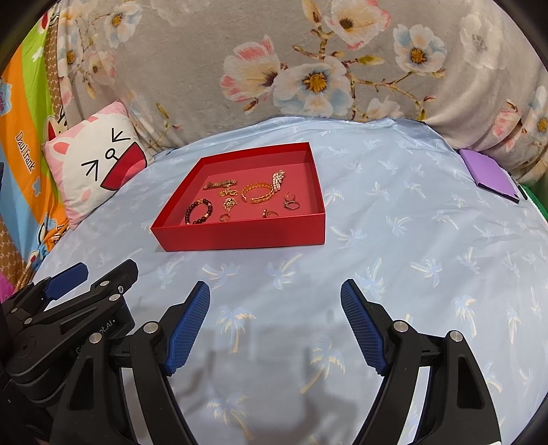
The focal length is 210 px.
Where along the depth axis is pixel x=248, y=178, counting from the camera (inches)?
16.8 in.
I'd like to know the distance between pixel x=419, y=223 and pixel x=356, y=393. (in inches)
9.9 in.
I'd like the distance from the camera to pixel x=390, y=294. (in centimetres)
20.0 cm.
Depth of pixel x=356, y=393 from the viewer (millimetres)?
134 mm.
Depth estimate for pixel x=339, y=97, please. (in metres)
0.495 m.
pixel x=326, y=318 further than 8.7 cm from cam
Yes.
